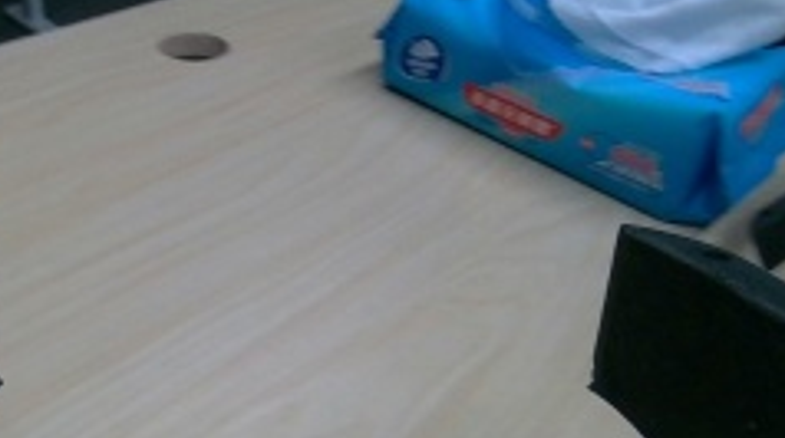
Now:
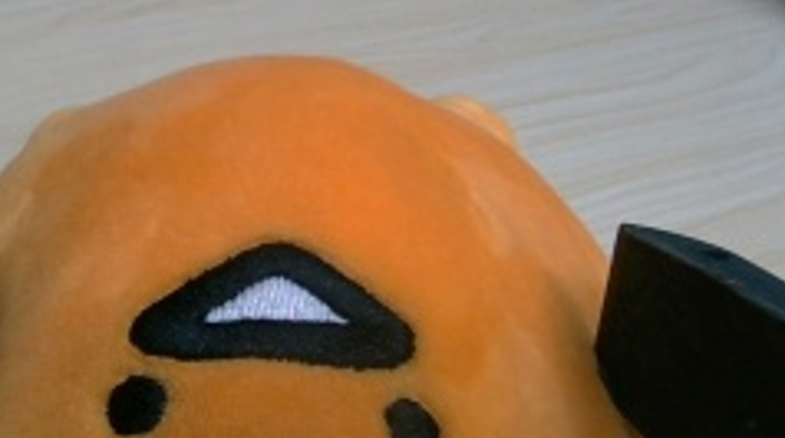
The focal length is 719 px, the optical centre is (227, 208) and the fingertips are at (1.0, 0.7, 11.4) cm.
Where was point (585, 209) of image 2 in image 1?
[176, 342]
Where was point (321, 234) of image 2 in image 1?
out of view
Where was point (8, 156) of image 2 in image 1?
out of view
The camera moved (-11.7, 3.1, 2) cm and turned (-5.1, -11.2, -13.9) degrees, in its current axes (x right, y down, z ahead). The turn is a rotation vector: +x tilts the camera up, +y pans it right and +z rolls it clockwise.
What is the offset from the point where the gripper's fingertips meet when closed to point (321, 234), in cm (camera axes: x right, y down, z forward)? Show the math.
In image 1: out of view, so can't triangulate
Depth by eye ≈ 8.7 cm
Right of the camera = (x - centre x) · depth / focal length = (321 - 227) · 8.7 / 719 = 1.1 cm
Down from the camera = (y - centre y) · depth / focal length = (234 - 208) · 8.7 / 719 = 0.3 cm
From the fingertips = (right, down, depth) - fingertips = (1.1, 0.3, 8.7) - (1.0, 0.7, 11.4) = (0.1, -0.4, -2.7) cm
Is that point where the fingertips would close? maybe
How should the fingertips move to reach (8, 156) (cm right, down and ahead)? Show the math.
In image 1: out of view, so can't triangulate
Depth by eye ≈ 24.9 cm
Right of the camera = (x - centre x) · depth / focal length = (8 - 227) · 24.9 / 719 = -7.6 cm
Down from the camera = (y - centre y) · depth / focal length = (156 - 208) · 24.9 / 719 = -1.8 cm
From the fingertips = (right, down, depth) - fingertips = (-7.6, -1.8, 24.9) - (1.0, 0.7, 11.4) = (-8.6, -2.5, 13.5) cm
Is that point where the fingertips would close? no
